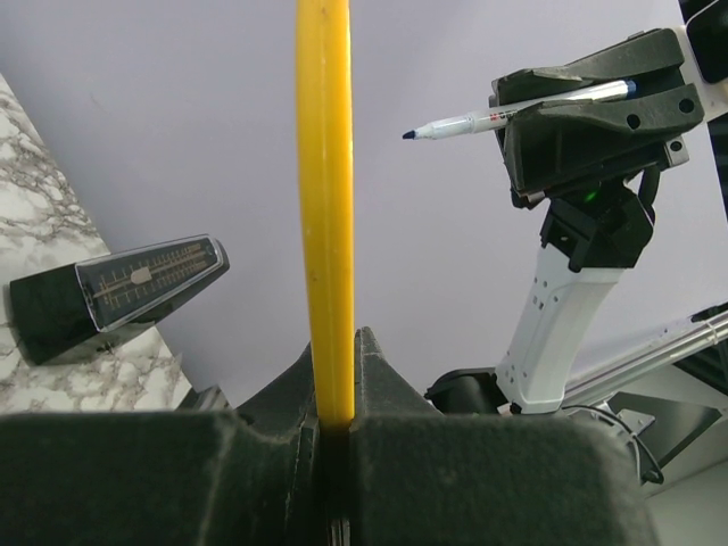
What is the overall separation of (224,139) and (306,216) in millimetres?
698

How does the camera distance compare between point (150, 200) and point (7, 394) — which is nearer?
point (7, 394)

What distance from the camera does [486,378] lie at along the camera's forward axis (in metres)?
0.514

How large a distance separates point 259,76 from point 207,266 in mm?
360

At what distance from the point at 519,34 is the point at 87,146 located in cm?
69.3

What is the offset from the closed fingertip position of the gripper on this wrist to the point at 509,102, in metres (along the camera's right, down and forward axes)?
(0.073, -0.101, 0.058)

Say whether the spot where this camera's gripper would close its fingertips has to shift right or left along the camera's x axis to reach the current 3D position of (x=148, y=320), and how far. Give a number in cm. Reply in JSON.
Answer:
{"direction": "left", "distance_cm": 23.5}

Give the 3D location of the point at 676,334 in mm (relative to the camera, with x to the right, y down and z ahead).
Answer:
(563, 103, 802)

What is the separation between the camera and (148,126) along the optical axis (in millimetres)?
680

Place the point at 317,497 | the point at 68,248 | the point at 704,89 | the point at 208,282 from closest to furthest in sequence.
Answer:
1. the point at 317,497
2. the point at 704,89
3. the point at 208,282
4. the point at 68,248

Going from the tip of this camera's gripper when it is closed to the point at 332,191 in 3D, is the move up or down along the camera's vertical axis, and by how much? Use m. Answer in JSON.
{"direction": "up", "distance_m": 0.031}

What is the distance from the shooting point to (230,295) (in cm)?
75.0

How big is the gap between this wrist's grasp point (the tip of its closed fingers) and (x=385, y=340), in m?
0.654

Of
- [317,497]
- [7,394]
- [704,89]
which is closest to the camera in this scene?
[317,497]

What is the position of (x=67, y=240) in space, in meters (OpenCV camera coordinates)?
(-0.391, -0.049, 0.575)

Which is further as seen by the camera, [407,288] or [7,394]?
[407,288]

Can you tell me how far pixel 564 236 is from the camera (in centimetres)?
39.8

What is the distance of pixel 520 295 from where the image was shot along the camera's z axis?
0.801 meters

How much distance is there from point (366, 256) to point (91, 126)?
1.539 ft

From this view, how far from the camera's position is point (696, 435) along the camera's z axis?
667mm

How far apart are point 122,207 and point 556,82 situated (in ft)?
2.248

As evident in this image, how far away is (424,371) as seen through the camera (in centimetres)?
81.8

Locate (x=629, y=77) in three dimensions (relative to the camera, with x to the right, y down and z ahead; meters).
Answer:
(0.138, -0.106, 0.232)

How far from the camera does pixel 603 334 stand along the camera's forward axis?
81.2 centimetres

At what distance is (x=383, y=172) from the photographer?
72.5 cm

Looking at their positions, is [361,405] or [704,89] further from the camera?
[704,89]

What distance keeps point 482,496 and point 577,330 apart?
44.7 cm
